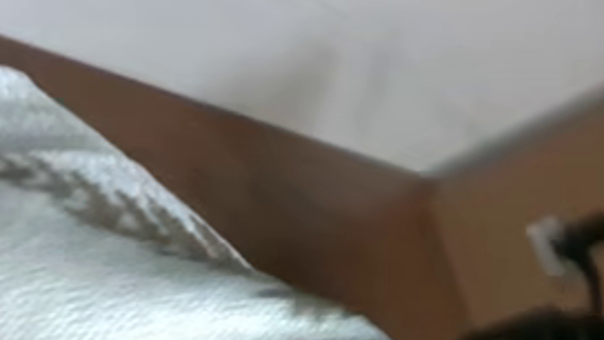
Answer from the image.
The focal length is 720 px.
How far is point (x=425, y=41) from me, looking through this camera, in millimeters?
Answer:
Somewhere near 706mm.
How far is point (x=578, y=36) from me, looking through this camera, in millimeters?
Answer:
Somewhere near 802mm.
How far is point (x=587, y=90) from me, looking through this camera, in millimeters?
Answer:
Somewhere near 971mm.
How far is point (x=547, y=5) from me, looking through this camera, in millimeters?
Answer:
Somewhere near 712mm.
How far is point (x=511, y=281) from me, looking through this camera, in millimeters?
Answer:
Somewhere near 1004mm.
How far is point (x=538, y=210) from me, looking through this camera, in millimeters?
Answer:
Somewhere near 993mm.
